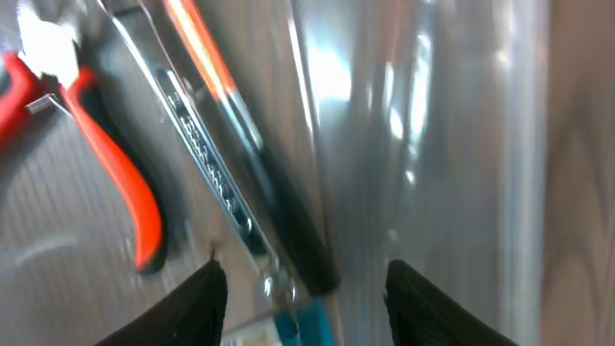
Q1. In the tool frame, what's the up-or-down component of the offset to the pliers at (115, 164) from the tool axis in cm? Reply in plain English.
A1. For the arm to point straight at the pliers at (115, 164), its up/down shift in the gripper's own frame is 2.4cm up.

